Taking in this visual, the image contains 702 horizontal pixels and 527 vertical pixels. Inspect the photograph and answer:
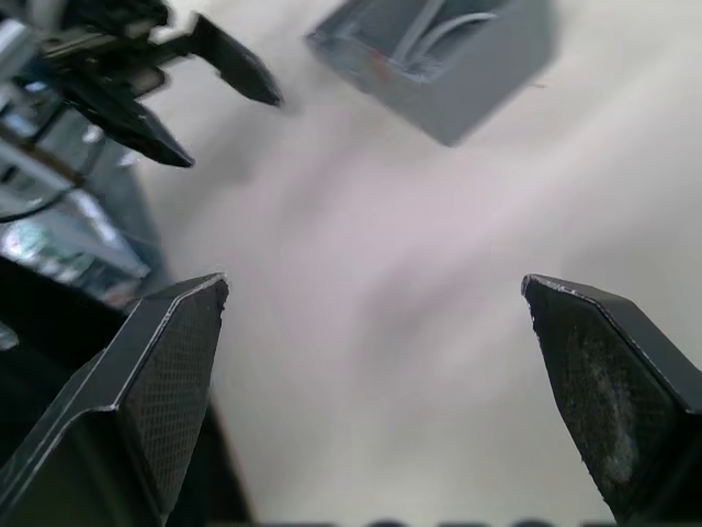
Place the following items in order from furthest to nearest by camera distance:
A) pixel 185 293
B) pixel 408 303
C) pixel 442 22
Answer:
pixel 442 22 > pixel 408 303 > pixel 185 293

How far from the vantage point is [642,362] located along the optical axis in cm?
6.3

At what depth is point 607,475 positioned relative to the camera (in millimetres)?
71

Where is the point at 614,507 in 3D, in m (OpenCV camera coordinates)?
(0.042, 0.040, 0.068)

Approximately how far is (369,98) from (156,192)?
172 millimetres

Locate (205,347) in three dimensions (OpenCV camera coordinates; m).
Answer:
(-0.030, 0.018, 0.087)

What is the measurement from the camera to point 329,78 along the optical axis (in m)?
0.27

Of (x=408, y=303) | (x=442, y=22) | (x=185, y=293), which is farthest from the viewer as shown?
(x=442, y=22)

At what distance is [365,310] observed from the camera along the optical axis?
7.34 inches

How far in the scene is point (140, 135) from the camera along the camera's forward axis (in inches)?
8.69

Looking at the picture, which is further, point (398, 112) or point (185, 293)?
point (398, 112)

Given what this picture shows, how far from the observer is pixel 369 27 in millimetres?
253

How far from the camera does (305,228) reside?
0.23 meters

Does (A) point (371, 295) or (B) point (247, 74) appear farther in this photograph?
(B) point (247, 74)

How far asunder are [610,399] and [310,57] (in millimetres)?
285

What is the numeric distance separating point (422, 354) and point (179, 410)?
0.357ft

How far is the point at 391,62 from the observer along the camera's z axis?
198 mm

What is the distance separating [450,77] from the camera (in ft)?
0.61

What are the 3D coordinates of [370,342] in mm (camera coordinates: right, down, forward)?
(7, 34, 179)

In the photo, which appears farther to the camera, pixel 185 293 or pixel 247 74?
pixel 247 74

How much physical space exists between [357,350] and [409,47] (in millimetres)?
174

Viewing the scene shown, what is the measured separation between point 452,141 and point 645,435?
0.542ft

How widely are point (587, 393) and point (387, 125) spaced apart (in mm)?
184
